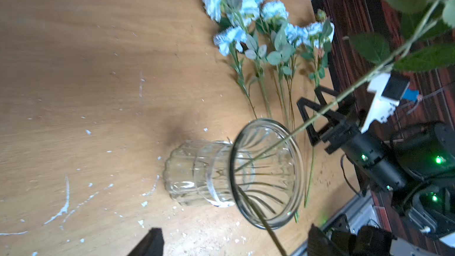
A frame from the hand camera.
Prompt: Suppose a depth-based mist overlay is applied to the picture. Which of the vase or the blue flower near (234, 34) would be hidden less by the mist?
a. the vase
b. the blue flower
Response: a

Prompt: Imagine walking toward the camera from a point far beyond both objects along its line of sight. Which would you reach second, the vase or the blue flower near (234, 34)?
a. the vase
b. the blue flower
Response: a

Prompt: Suppose the image is rotated 180 degrees. Which of the blue flower near (234, 34) or the vase would end up nearer the top edge?
a. the blue flower
b. the vase
Response: b

